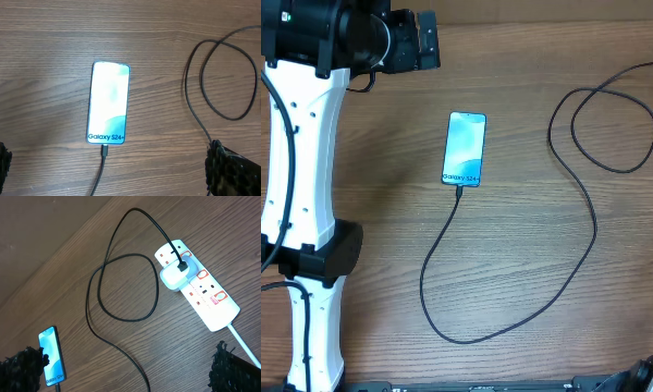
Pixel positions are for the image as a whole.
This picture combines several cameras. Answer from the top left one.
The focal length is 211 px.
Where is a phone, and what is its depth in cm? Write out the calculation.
Position in the image: (109, 103)
Edges: (105, 143), (112, 62)
Apparent size = √((112 - 105)² + (143 - 62)²) = 81 px
Actual size ≈ 15.7 cm
Depth = focal length × actual size / apparent size = 211 × 15.7 / 81 = 40.9 cm
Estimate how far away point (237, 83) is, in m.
0.511
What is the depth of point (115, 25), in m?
0.436
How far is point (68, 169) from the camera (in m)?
0.391
